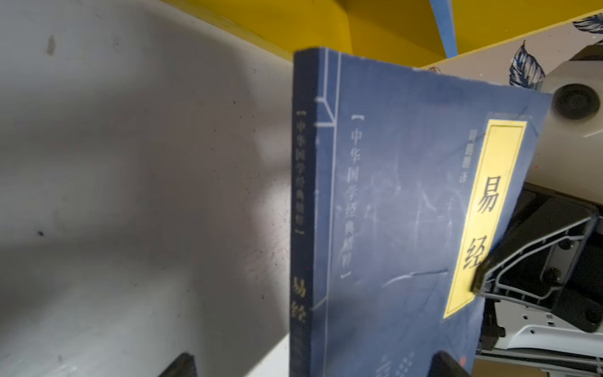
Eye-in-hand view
### What distance is the spot at (560, 326) from the camera at? I need it in m. Leave out the unit.
0.374

### What's the distance from my viewpoint to the spot at (201, 261)? I need it in m. Leave out the unit.
0.175

### How far away does the spot at (105, 45) sit from the point where this was shot? I need it in m. Leave out the unit.
0.146

### What's the depth of the spot at (457, 125) in this frame? I need it in m. Leave out the unit.
0.105

### Estimate the real-world distance between the spot at (457, 125) and the spot at (39, 268). I need it in m. Leave out the unit.
0.167

